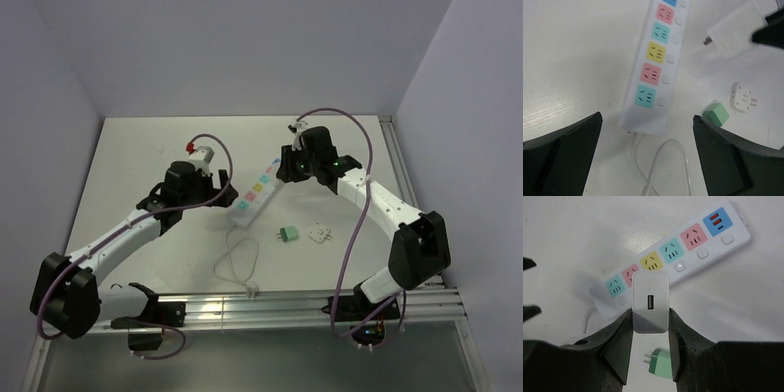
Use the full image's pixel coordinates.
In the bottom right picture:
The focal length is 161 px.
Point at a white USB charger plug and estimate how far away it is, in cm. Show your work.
Location: (650, 301)
Edge pixels: (650, 270), (651, 332)
Apparent size = sqrt((651 - 650)^2 + (332 - 270)^2) = 62 px
Actual size ≈ 5.3 cm
Distance = focal length * actual size / apparent size = 161 * 5.3 / 62 = 13.8 cm
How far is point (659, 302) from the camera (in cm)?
13.6
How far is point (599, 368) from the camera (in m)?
0.06
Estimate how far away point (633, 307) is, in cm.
13.6
